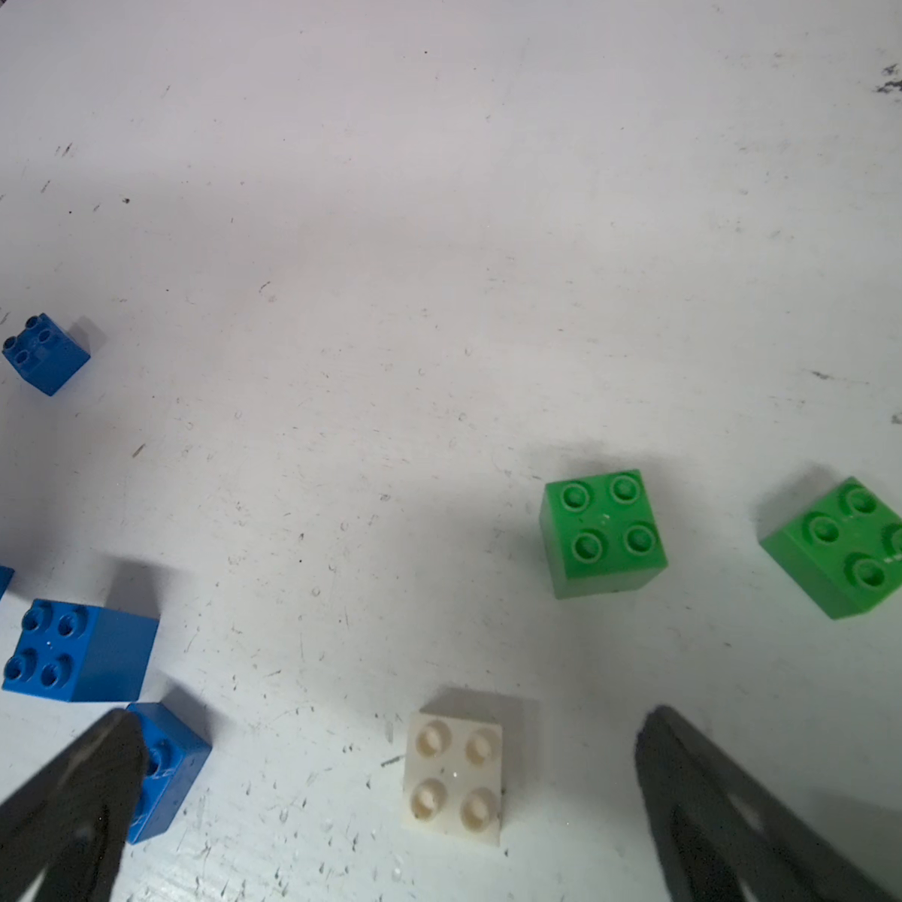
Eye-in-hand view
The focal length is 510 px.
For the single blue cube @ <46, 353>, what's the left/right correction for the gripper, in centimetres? left by 20
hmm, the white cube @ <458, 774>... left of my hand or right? right
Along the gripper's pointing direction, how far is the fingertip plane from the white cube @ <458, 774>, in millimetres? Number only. 40
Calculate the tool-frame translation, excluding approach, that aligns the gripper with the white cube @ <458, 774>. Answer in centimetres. right by 2, down by 7
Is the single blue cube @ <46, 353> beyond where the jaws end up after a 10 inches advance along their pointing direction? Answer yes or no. No
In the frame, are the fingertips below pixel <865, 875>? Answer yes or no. No
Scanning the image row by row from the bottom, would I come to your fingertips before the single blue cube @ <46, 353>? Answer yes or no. Yes
